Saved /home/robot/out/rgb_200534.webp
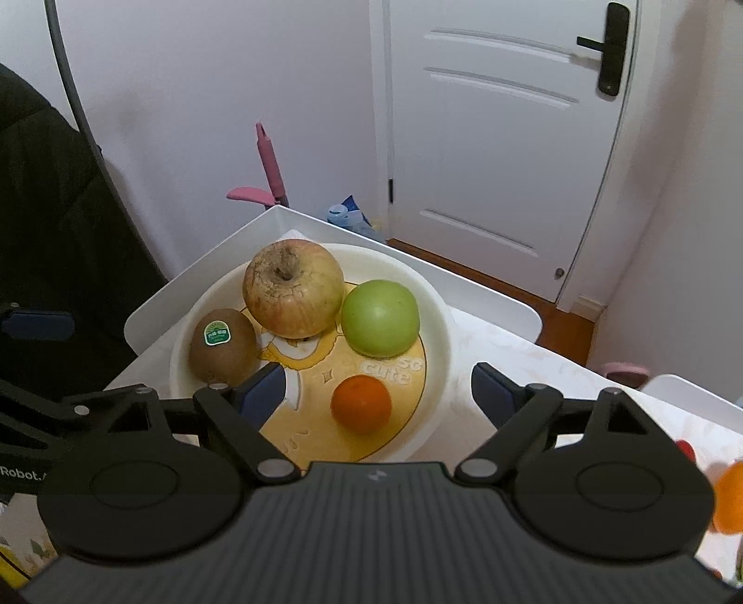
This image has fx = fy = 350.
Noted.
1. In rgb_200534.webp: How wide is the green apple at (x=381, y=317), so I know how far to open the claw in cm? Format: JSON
{"result_cm": 5.2}
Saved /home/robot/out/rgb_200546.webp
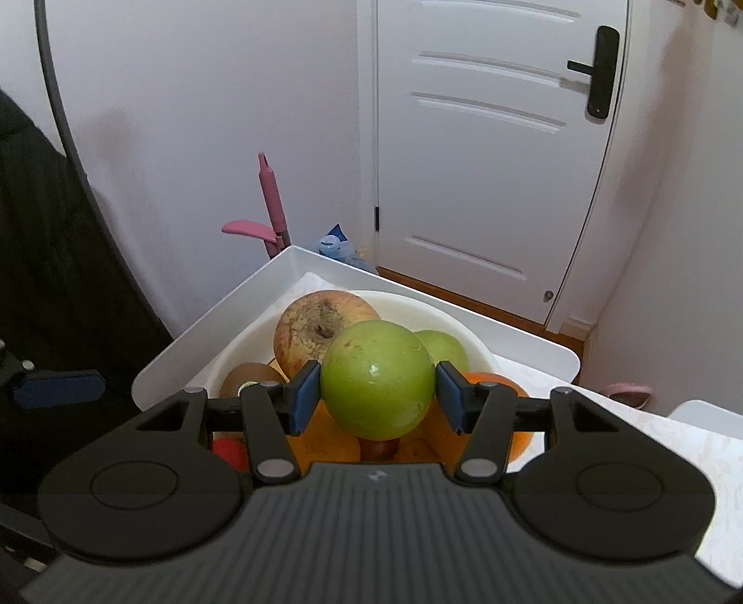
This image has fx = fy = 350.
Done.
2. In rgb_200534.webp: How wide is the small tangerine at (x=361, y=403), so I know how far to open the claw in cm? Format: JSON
{"result_cm": 3.5}
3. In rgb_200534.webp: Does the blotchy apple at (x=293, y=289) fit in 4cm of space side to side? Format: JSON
{"result": false}
